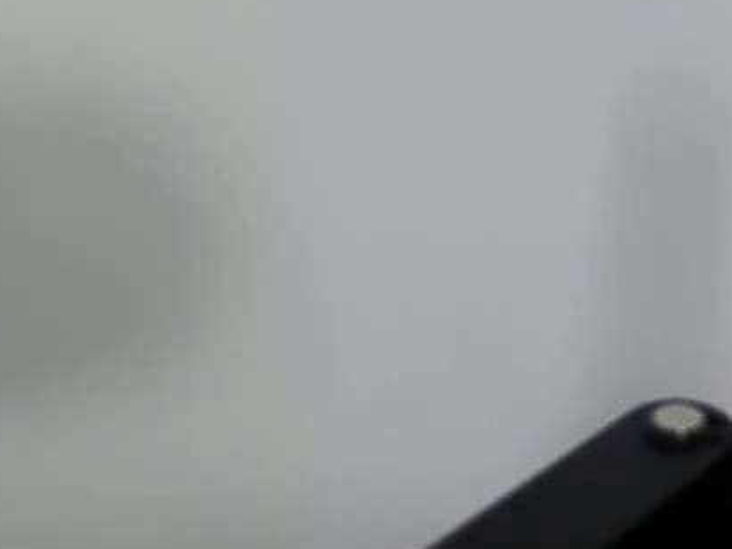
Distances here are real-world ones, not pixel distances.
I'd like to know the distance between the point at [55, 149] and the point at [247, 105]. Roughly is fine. about 5 cm
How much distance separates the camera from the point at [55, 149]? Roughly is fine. about 31 cm
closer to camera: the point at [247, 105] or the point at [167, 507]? the point at [247, 105]
